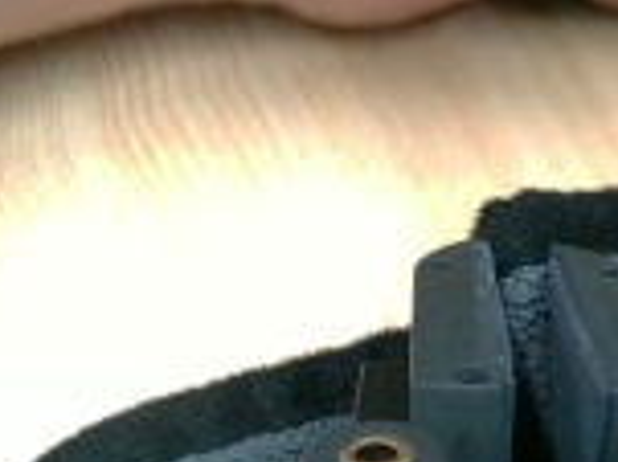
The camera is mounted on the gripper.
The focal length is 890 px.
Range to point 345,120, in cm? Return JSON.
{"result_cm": 14.0}
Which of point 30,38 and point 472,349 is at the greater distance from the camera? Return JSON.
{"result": "point 30,38"}
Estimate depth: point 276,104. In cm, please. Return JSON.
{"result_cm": 14.2}
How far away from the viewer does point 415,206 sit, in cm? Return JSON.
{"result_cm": 13.1}
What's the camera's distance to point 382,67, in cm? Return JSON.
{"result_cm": 14.4}
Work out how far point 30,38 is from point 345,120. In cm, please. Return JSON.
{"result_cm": 5.2}
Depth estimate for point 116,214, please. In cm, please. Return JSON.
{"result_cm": 13.4}
